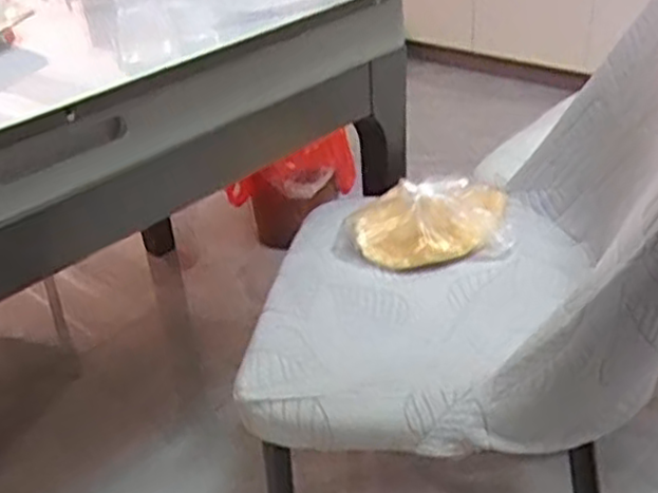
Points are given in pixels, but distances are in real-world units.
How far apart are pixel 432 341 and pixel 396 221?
179 millimetres

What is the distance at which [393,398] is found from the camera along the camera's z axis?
29.62 inches

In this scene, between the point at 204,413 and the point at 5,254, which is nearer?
the point at 5,254

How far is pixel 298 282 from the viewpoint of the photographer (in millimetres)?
944

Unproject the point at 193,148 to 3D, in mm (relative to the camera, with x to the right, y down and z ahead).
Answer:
(-150, -109, 859)

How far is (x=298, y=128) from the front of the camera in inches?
38.64

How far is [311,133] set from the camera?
1.010 metres

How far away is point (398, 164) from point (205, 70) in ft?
1.442

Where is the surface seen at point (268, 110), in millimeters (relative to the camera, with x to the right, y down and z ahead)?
(-71, -161, 918)

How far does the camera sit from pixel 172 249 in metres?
1.728

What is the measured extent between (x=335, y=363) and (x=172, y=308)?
104.5 centimetres

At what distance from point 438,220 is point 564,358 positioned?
0.297m

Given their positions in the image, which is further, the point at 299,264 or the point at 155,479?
the point at 155,479

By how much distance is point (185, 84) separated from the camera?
79.9cm

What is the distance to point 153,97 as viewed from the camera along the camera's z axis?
774 mm

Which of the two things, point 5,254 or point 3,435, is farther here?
point 3,435

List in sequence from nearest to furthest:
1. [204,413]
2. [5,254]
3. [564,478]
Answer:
1. [5,254]
2. [564,478]
3. [204,413]

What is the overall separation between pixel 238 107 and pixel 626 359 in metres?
0.486

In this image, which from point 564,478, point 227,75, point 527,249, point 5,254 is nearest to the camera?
point 5,254

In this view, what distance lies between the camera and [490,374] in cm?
76.1

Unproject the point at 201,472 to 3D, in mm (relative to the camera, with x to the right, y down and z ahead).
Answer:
(-203, 358, 1229)

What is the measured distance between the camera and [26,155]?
0.704 meters

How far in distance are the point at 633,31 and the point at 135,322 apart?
3.952 ft
